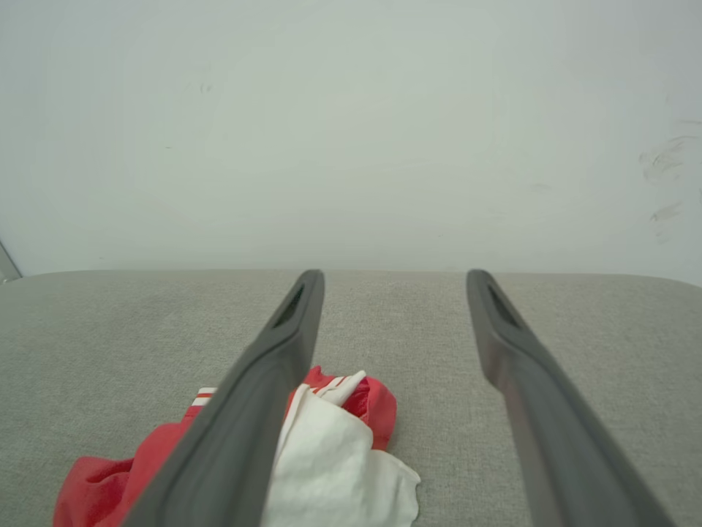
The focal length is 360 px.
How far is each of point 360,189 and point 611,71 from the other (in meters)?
0.419

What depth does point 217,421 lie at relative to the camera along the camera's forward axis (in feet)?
0.223

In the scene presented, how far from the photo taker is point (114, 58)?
0.620 metres

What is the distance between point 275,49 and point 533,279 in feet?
1.676

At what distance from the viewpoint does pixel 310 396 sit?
0.214 meters

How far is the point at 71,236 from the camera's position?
83.4 cm

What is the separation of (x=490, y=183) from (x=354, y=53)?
293 mm

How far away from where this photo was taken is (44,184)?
30.70 inches

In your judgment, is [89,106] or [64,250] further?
[64,250]

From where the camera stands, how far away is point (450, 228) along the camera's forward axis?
625 mm

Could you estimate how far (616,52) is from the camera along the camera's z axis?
0.447 meters

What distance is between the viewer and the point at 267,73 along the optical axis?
1.884 ft

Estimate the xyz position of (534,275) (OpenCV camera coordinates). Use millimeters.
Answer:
(247, 16, 455)

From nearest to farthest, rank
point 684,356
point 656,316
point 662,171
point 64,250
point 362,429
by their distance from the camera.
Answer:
1. point 362,429
2. point 684,356
3. point 656,316
4. point 662,171
5. point 64,250

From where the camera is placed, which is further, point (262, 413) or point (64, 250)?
point (64, 250)

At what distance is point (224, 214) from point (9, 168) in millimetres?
484

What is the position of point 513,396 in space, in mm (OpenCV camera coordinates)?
(34, 28, 71)
